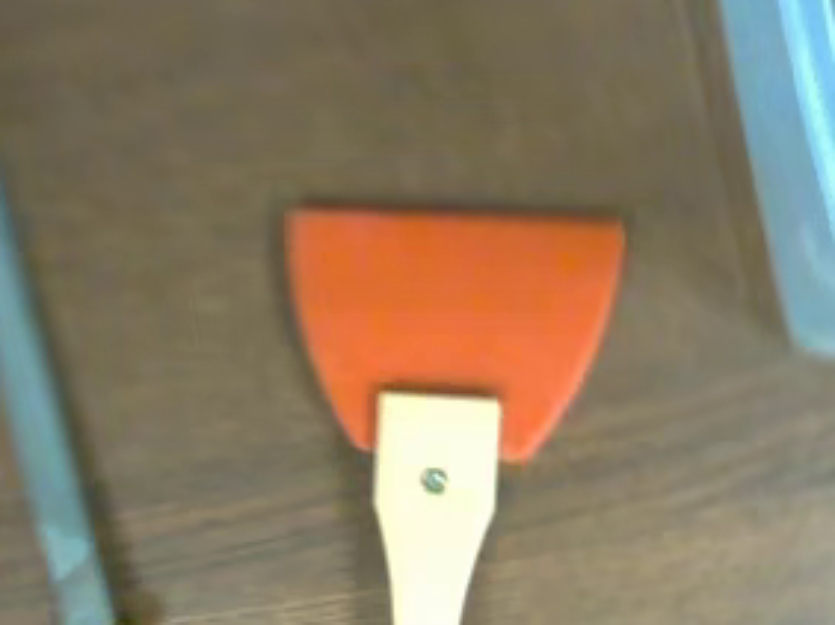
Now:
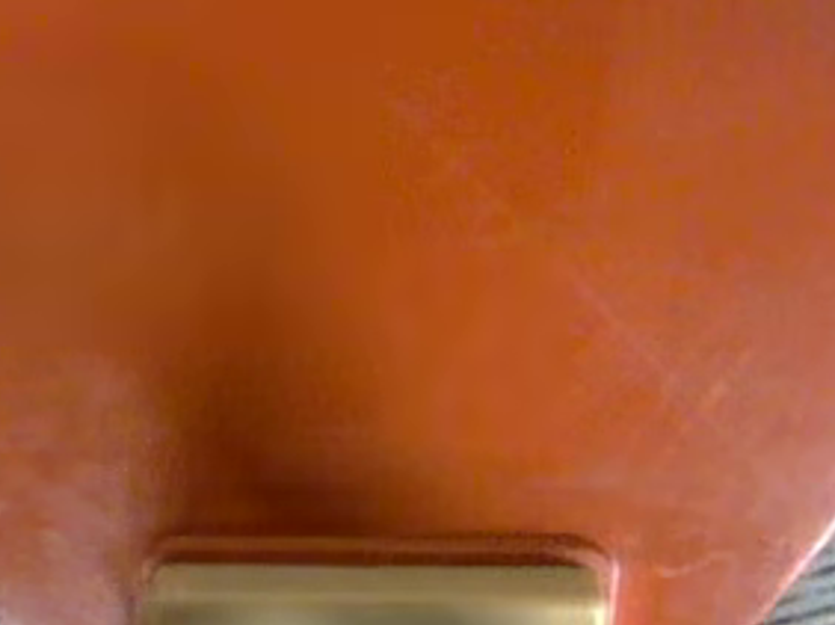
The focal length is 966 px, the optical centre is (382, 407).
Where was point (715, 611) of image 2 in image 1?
[543, 374]
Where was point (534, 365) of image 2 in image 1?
[490, 293]
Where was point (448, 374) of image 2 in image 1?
[468, 295]
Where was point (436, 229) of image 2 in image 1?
[467, 259]
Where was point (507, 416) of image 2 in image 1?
[483, 306]
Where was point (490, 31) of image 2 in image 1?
[480, 216]
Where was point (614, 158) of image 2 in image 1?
[508, 244]
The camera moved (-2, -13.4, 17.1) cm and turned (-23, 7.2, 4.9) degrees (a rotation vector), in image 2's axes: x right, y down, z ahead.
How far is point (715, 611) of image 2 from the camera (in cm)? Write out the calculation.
Match in image 1: (543, 374)
Lens distortion: small
Without the rotation = (543, 374) rotated by (23, -7.2, -4.9) degrees = (407, -49)
Parallax in y = -49 - 611 = -660 px
Pixels from centre = -49 - 407 = -456 px
Depth = (focal length * move down - pixels from centre * move ahead) / parallax = (966 * (-13.4) - (-456) * 17.1) / (-660) = (-12944.4 - (-7797.6)) / (-660) = -5146.8 / (-660) = 7.8 cm
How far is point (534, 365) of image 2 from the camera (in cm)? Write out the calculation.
Match in image 1: (490, 293)
Lens distortion: small
Without the rotation = (490, 293) rotated by (23, -7.2, -4.9) degrees = (343, -148)
Parallax in y = -148 - 365 = -513 px
Pixels from centre = -148 - 407 = -555 px
Depth = (focal length * move down - pixels from centre * move ahead) / parallax = (966 * (-13.4) - (-555) * 17.1) / (-513) = (-12944.4 - (-9490.5)) / (-513) = -3453.9 / (-513) = 6.7 cm
